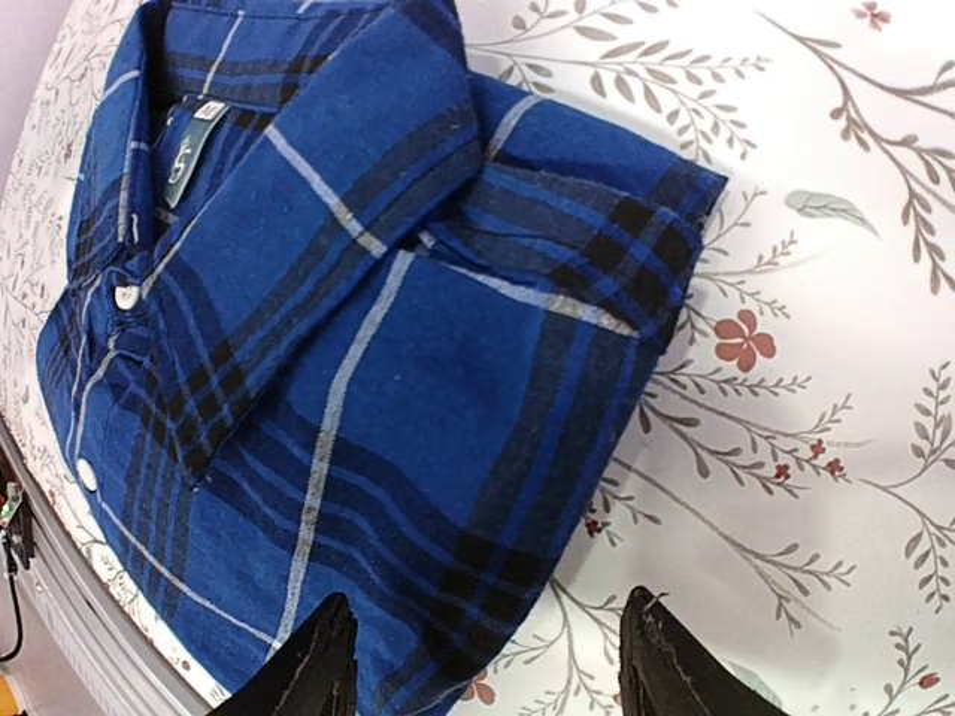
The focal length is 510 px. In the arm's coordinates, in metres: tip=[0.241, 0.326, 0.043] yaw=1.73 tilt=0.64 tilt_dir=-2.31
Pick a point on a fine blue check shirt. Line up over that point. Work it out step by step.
Fine blue check shirt: pixel (360, 327)
Going straight down, the gripper lands at: (487, 615)
Gap right in the image ≈ -0.023 m
Gap up in the image ≈ 0.059 m
Image right, in the arm's axes = (cos(yaw), sin(yaw)) = (cos(1.73), sin(1.73)) = (-0.159, 0.987)
Image up, in the arm's axes = (-sin(yaw), cos(yaw)) = (-0.987, -0.159)
Move = gap right × image right + gap up × image up = -0.023 × (-0.159, 0.987) + 0.059 × (-0.987, -0.159) = (-0.055, -0.032) m
Target = tip + move = (0.241, 0.326) + (-0.055, -0.032) = (0.186, 0.294) m
Distance to move = √((-0.055)² + (-0.032)²) = 0.064 m
Lined up before the move (within 0.02 m)? 0.064 ≥ 0.02, so no
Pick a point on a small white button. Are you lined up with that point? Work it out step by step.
Small white button: pixel (84, 470)
Going straight down, the gripper lands at: (487, 615)
Gap right in the image ≈ -0.154 m
Gap up in the image ≈ 0.017 m
Image right, in the arm's axes = (cos(yaw), sin(yaw)) = (cos(1.73), sin(1.73)) = (-0.159, 0.987)
Image up, in the arm's axes = (-sin(yaw), cos(yaw)) = (-0.987, -0.159)
Move = gap right × image right + gap up × image up = -0.154 × (-0.159, 0.987) + 0.017 × (-0.987, -0.159) = (0.008, -0.155) m
Target = tip + move = (0.241, 0.326) + (0.008, -0.155) = (0.249, 0.171) m
Distance to move = √(0.008² + (-0.155)²) = 0.155 m
Lined up (within 0.02 m)? 0.155 ≥ 0.02, so no
